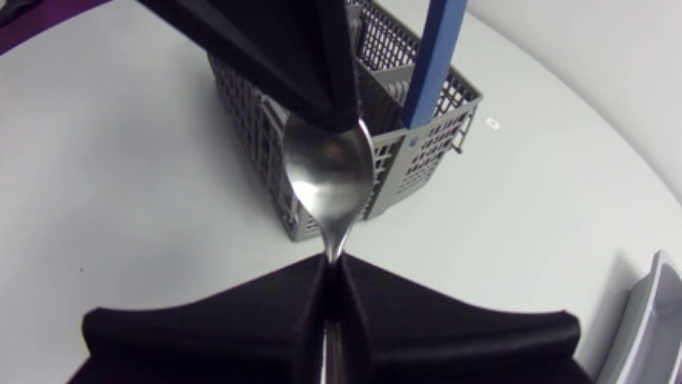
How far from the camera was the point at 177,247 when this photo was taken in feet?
0.850

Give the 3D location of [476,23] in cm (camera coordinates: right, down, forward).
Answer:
(26.0, -31.6, 57.7)

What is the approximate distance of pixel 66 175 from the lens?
0.886ft

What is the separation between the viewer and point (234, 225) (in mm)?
279

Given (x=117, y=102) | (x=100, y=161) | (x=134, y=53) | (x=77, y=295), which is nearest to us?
(x=77, y=295)

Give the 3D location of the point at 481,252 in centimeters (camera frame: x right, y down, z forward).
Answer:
(12.9, 5.7, 30.3)

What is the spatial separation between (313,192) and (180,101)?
310 mm

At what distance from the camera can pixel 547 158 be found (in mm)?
395

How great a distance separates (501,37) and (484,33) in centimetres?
3.9

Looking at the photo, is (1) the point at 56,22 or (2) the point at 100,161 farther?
(1) the point at 56,22

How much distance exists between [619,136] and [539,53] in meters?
0.218

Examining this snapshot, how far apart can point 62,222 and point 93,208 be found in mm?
36

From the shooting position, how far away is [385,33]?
305 millimetres

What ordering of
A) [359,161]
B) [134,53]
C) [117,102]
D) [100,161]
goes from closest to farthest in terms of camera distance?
[359,161], [100,161], [117,102], [134,53]

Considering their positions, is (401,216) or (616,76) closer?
(401,216)

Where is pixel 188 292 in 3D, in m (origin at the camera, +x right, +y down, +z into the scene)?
(-0.115, 0.077, 0.241)

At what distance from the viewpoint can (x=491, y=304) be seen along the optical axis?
27.5 centimetres

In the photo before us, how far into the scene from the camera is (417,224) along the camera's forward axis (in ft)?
1.013

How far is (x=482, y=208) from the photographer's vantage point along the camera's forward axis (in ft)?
1.087

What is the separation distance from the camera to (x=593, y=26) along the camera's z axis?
43.5 centimetres

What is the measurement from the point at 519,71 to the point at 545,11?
0.143 meters

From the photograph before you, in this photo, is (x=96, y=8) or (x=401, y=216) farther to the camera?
(x=96, y=8)

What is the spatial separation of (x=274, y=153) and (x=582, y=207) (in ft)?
1.209
